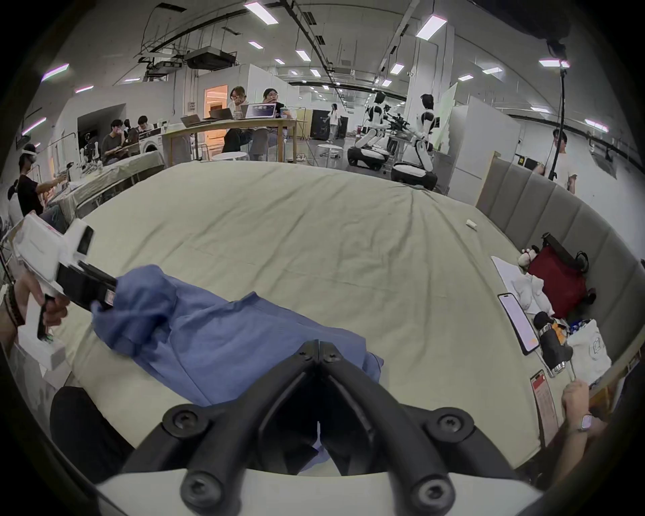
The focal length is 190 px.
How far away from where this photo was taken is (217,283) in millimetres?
275

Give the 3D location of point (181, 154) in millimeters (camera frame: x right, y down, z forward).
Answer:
(-1938, -1430, 1904)

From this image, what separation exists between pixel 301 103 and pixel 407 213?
8198 mm

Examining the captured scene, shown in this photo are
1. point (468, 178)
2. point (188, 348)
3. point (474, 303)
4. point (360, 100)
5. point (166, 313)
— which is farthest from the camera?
point (360, 100)

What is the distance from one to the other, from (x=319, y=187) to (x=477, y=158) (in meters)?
2.94

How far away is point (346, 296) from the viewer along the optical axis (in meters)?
0.29

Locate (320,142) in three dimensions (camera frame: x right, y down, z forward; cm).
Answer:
(-6.6, -419.7, 615.8)

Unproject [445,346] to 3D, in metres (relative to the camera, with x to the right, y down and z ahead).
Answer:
(0.183, 0.132, 0.228)

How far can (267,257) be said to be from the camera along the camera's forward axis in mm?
337

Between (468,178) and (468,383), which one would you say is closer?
(468,383)

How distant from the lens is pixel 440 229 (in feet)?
1.74

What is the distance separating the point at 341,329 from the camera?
9.31 inches

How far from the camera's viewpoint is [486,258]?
437mm

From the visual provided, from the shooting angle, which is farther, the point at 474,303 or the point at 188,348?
the point at 474,303

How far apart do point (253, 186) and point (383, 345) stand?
63.0 centimetres

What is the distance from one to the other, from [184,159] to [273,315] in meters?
2.99

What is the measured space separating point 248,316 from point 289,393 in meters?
0.18

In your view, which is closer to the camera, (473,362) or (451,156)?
(473,362)

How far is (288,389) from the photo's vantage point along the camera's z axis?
6.2cm

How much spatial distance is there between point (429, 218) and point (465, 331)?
43.9 cm

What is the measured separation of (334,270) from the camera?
0.33 metres

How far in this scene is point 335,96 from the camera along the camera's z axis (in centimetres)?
570.4

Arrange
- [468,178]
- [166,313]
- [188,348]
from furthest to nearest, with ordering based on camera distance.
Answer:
[468,178]
[166,313]
[188,348]
